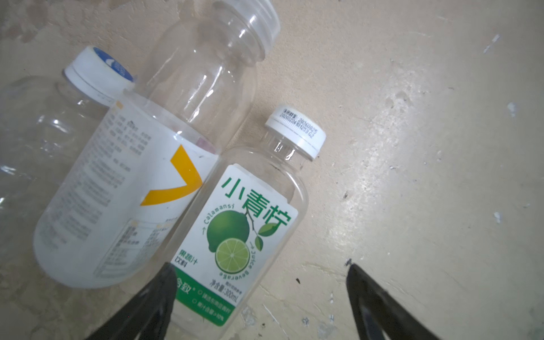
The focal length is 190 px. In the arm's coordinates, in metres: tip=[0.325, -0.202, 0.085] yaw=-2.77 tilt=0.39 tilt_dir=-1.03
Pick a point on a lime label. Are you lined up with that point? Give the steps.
Lime label: pixel (250, 224)
Where the gripper would land: (266, 244)
Error right in the picture ≈ -0.010 m
Error up in the picture ≈ 0.013 m
Picture right, in the arm's axes = (cos(yaw), sin(yaw)) = (cos(-2.77), sin(-2.77)) = (-0.932, -0.363)
Picture up, in the arm's axes = (-sin(yaw), cos(yaw)) = (0.363, -0.932)
Move = error right * picture right + error up * picture up = -0.010 * (-0.932, -0.363) + 0.013 * (0.363, -0.932) = (0.014, -0.008) m
New position = tip + move = (0.325, -0.202) + (0.014, -0.008) = (0.339, -0.210) m
Distance to move = sqrt(0.014^2 + (-0.008)^2) = 0.016 m
Lined up (within 0.02 m)? 0.016 < 0.02, so yes
